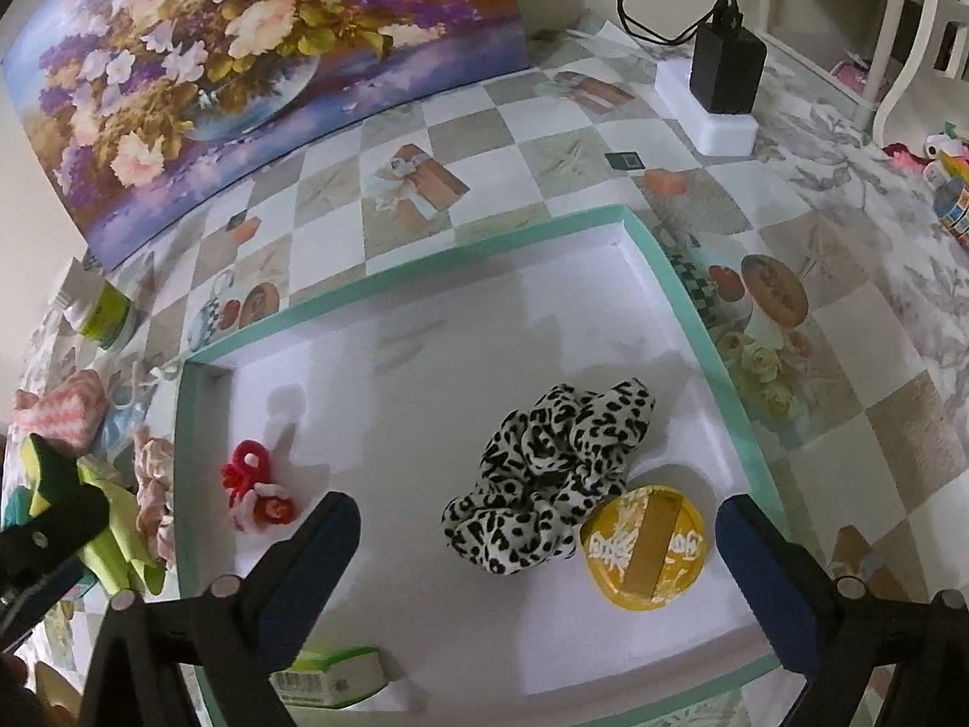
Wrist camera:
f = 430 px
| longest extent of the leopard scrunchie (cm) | 8.7 |
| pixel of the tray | x=694, y=325 |
